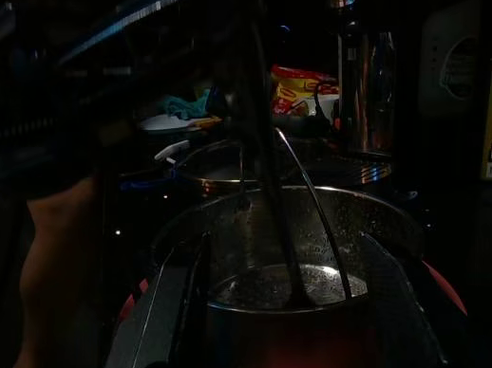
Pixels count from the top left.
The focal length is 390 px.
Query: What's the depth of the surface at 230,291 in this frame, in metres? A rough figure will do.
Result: 0.26 metres
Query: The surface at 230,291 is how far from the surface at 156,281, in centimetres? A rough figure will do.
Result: 18 centimetres
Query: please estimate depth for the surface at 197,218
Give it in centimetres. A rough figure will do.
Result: 26 centimetres
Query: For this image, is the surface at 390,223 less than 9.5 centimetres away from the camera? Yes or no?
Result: no
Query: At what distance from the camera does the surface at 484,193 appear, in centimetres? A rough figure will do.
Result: 42 centimetres
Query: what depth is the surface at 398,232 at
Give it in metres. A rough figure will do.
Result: 0.22 metres
